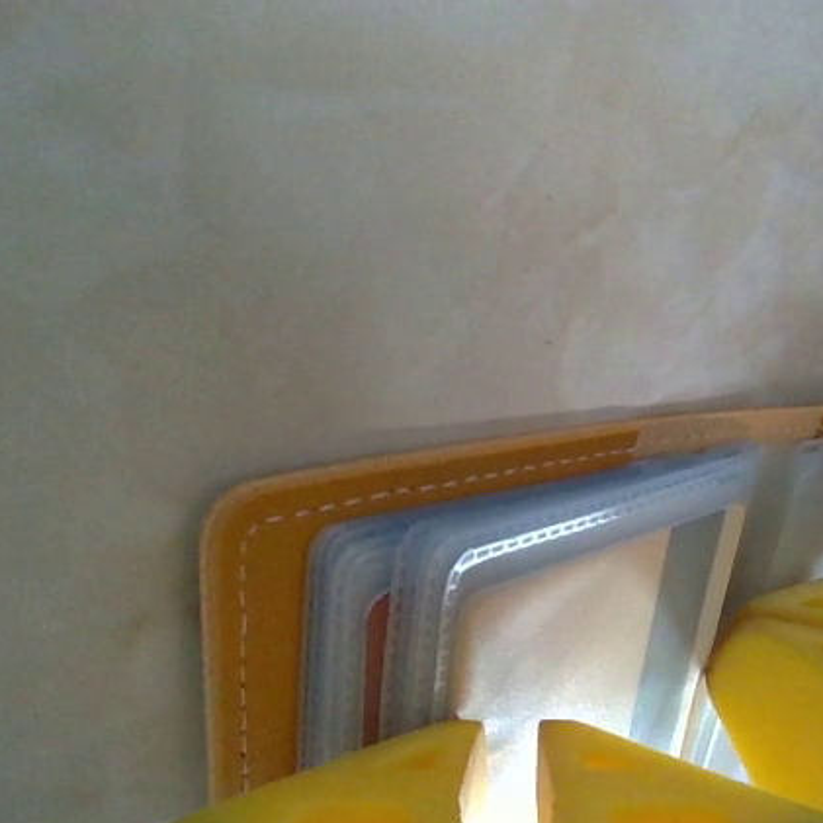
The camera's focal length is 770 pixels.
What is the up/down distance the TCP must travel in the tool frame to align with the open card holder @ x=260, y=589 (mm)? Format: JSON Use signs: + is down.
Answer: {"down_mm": -29}
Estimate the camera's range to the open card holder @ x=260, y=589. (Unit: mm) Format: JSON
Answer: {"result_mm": 76}
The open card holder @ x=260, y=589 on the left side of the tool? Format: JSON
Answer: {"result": true}
